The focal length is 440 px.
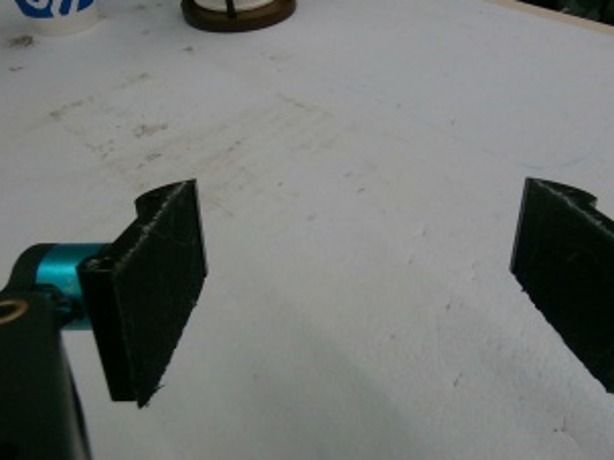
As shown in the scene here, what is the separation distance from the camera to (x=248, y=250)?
0.693 feet

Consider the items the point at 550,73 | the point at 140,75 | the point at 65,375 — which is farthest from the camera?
the point at 140,75

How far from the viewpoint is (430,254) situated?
0.20 m

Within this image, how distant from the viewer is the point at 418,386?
0.16m

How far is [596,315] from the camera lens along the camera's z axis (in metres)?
0.08

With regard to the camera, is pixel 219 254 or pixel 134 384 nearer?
pixel 134 384

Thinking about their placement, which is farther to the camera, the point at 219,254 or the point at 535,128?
the point at 535,128

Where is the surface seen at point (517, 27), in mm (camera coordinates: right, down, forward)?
(178, -171, 363)

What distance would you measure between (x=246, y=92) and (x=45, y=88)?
0.15 meters

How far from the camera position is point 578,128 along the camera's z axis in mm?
262

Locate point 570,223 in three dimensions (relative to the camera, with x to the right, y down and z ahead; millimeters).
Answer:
(52, -1, 85)

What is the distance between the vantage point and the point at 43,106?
31.6 cm

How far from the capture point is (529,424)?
0.486 ft

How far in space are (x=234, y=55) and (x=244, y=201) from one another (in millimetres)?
174

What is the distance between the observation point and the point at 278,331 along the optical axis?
18.0cm

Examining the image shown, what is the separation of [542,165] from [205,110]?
21.2 centimetres

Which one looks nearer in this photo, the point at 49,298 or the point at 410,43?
the point at 49,298

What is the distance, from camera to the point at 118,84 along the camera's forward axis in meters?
0.33

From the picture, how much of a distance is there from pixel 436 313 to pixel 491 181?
92 mm

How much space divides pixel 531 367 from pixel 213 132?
21.8 centimetres

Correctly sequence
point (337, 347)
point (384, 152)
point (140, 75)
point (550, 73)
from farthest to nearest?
point (140, 75) → point (550, 73) → point (384, 152) → point (337, 347)

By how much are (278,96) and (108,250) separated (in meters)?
0.25

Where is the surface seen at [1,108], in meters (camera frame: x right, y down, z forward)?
(-0.215, -0.086, 0.317)
